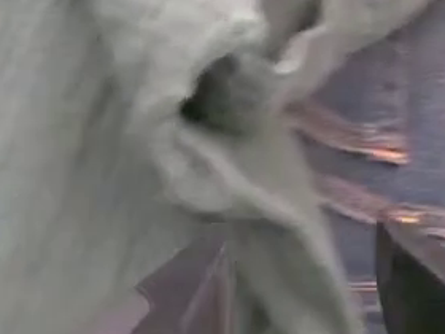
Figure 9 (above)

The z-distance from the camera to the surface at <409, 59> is 23cm.
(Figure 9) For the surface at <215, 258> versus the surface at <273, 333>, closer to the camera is the surface at <215, 258>.
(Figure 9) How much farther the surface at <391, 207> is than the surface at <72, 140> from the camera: 4cm.
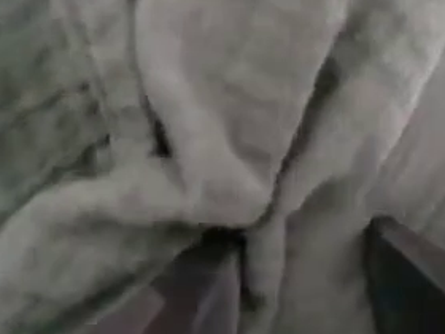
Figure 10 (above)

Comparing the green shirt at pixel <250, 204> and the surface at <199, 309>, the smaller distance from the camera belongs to the surface at <199, 309>.
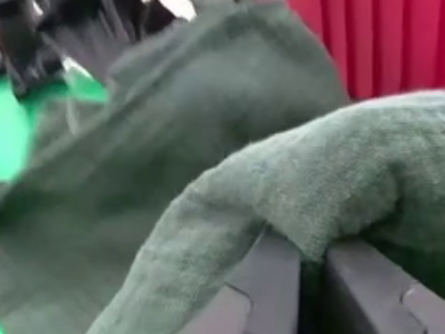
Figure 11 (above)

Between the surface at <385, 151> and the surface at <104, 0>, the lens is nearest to the surface at <385, 151>.
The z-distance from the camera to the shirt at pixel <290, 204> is 10cm.
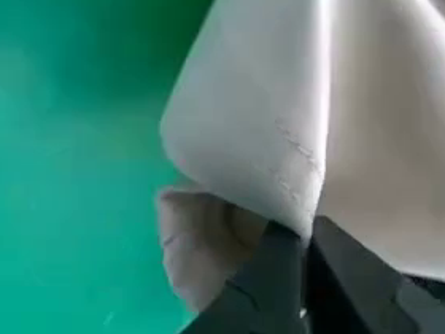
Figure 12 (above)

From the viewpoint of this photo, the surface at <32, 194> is 17cm away.
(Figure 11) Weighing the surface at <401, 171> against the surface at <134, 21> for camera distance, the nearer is the surface at <401, 171>.
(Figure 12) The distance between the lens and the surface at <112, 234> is 19cm.
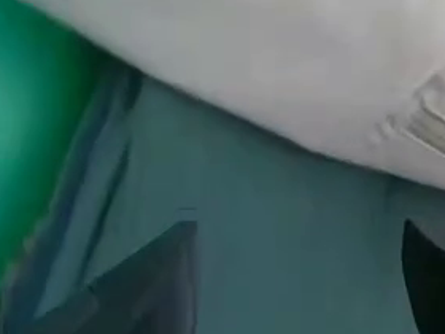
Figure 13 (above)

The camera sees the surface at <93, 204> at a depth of 22cm.
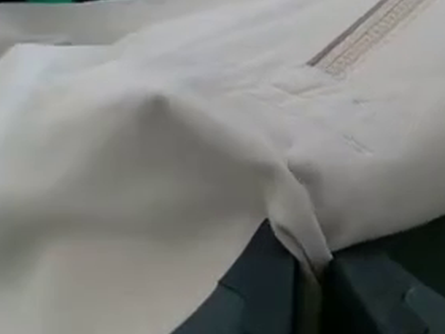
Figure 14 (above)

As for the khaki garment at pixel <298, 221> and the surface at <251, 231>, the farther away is the surface at <251, 231>.
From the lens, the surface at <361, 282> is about 7cm away.
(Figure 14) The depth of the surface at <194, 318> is 7cm.
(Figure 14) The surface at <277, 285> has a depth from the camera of 7cm.
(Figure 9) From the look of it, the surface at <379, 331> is 18cm from the camera.
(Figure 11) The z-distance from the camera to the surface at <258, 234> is 11cm.
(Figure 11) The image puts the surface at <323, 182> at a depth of 9cm.
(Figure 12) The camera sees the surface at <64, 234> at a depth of 18cm.
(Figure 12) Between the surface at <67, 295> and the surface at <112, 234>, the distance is 3cm.
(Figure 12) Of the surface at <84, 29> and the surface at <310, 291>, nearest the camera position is the surface at <310, 291>.
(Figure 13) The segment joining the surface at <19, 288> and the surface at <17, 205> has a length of 3cm.
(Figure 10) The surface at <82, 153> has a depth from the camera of 10cm.
